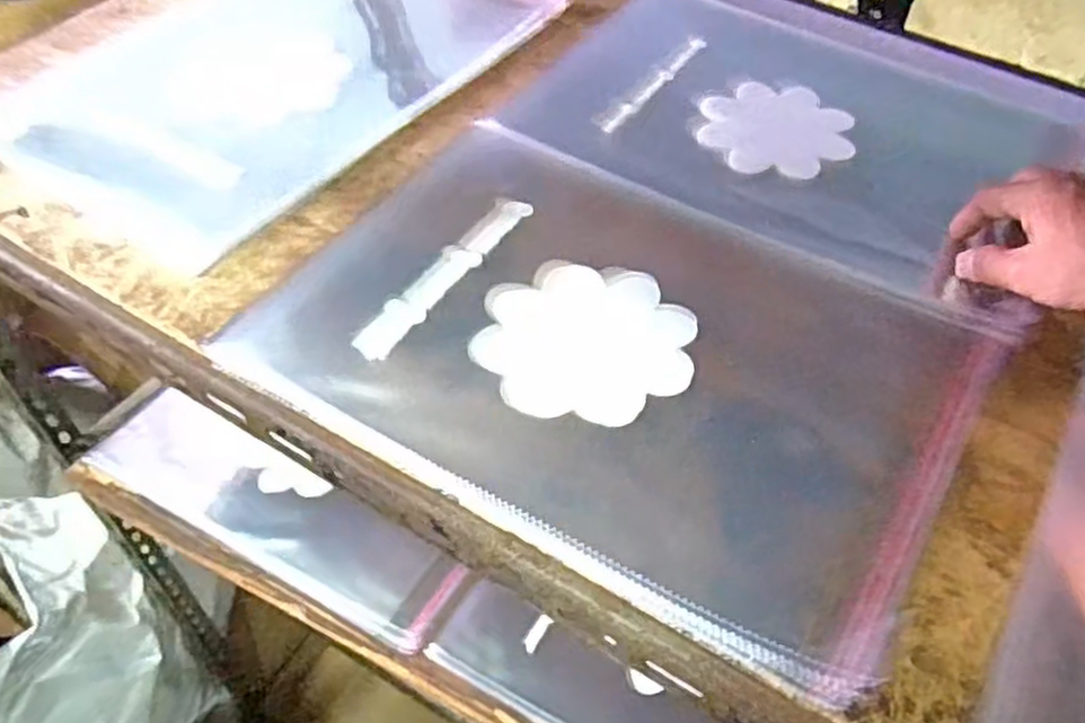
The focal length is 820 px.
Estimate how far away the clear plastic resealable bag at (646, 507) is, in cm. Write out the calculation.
Edge pixels: (209, 342), (882, 678)
True size: about 43.8 cm
Size in pixels = sqrt((882 - 209)^2 + (678 - 342)^2) = 752 px
Distance = focal length * true size / size in pixels = 820 * 43.8 / 752 = 47.8 cm
